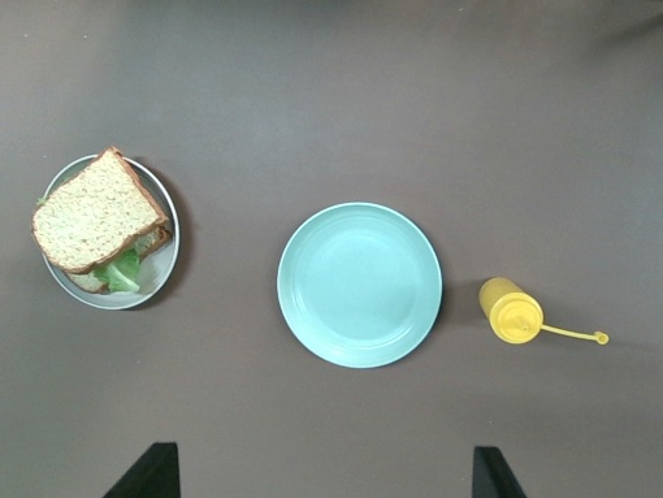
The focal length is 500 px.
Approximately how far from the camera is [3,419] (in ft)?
2.463

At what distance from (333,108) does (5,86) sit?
17.92 inches

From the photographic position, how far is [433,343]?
60.7 cm

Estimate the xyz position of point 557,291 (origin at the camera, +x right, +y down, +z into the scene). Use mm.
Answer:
(264, 50, 571)

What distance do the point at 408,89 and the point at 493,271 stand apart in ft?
0.778

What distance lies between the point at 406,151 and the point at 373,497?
0.442 m

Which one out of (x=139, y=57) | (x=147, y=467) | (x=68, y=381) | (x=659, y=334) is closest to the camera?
(x=147, y=467)

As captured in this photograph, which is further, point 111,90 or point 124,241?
point 111,90

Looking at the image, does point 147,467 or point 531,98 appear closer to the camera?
point 147,467

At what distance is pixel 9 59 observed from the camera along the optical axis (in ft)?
2.334

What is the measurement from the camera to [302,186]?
24.90 inches

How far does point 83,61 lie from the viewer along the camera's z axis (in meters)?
0.688

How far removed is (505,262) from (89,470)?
647 millimetres

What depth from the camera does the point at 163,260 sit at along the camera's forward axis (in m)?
0.666

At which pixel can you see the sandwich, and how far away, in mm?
(99,211), 618 mm

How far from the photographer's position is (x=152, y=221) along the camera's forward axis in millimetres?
614

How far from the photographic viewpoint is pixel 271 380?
2.155ft

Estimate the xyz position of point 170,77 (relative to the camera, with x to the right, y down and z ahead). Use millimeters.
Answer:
(-203, -218, 662)
